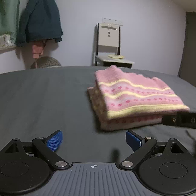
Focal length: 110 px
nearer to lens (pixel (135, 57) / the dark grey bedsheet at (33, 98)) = the dark grey bedsheet at (33, 98)
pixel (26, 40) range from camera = 95 cm
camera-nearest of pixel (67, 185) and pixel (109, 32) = pixel (67, 185)
